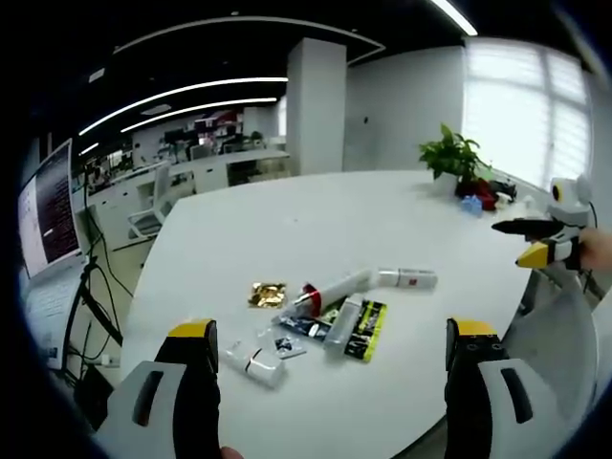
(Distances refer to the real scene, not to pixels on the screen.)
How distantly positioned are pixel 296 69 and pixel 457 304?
3109mm

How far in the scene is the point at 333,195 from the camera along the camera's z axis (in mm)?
851

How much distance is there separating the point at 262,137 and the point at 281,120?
70.8cm

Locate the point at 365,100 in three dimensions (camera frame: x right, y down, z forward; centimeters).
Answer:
(68.1, -228.7, 283.6)

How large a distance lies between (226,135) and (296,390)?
4429 millimetres

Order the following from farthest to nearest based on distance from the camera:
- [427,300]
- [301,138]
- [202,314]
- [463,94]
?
1. [301,138]
2. [463,94]
3. [427,300]
4. [202,314]

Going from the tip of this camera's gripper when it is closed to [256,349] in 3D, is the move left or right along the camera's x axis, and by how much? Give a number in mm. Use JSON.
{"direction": "left", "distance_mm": 87}

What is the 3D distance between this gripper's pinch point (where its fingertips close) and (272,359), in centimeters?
15.2

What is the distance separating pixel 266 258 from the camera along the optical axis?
0.446m

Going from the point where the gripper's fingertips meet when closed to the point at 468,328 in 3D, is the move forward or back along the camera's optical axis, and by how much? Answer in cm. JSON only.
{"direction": "back", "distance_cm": 4.1}

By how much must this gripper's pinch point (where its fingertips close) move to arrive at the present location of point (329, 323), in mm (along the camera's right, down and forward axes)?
(9, 85, 169)

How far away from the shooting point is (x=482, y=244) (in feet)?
1.678

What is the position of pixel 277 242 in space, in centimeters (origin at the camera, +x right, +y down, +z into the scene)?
(-12.2, 1.6, 51.0)

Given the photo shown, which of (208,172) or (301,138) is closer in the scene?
(208,172)

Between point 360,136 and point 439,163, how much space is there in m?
2.714

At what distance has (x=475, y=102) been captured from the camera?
1449mm

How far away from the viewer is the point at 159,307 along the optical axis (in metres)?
0.282

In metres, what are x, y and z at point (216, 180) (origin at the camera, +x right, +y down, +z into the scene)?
(-1.223, -0.626, 1.982)

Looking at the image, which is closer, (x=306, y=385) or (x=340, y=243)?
(x=306, y=385)

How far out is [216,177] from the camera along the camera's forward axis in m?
1.967

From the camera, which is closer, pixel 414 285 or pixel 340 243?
pixel 414 285

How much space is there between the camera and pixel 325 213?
672 mm

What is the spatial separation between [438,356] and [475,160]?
1026mm

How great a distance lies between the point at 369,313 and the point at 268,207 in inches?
21.77

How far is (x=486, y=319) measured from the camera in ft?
0.884

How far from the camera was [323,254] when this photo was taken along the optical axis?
467 mm

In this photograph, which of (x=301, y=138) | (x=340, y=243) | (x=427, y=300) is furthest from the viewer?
(x=301, y=138)
